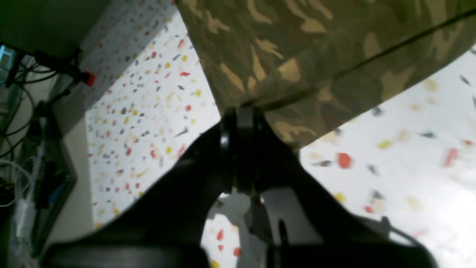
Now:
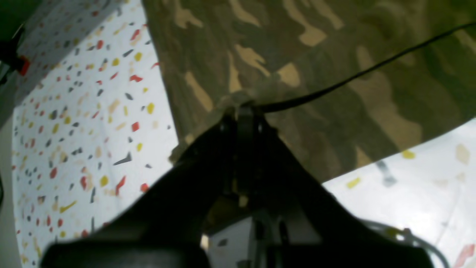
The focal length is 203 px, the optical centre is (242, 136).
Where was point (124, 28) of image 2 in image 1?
[171, 39]
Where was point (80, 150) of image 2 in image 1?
[147, 132]
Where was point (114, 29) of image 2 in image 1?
[163, 42]
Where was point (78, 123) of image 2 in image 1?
[143, 113]
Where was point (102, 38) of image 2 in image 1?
[155, 50]
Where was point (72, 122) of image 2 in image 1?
[139, 113]
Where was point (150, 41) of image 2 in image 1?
[192, 46]
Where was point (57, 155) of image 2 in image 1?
[130, 138]
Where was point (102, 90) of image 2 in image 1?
[159, 86]
